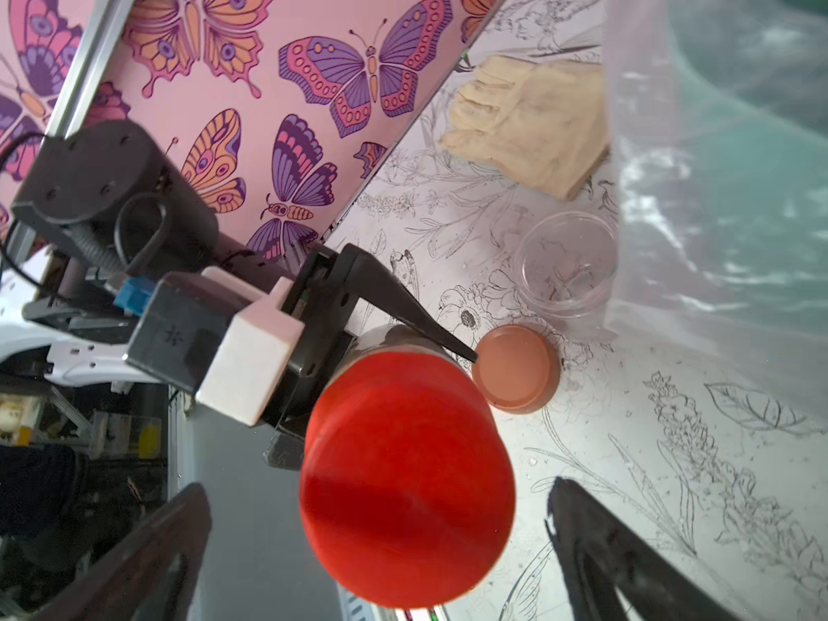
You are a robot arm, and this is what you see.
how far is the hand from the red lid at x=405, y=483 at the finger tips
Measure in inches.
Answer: 0.4 inches.
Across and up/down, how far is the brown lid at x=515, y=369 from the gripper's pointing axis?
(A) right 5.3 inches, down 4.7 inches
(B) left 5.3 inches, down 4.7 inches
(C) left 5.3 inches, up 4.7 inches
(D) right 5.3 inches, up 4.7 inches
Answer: (A)
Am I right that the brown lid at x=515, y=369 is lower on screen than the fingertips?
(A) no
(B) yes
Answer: (A)
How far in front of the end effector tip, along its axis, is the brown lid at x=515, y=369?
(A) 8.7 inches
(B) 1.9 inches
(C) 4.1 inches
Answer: (A)
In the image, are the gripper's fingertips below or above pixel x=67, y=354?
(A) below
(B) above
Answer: (A)
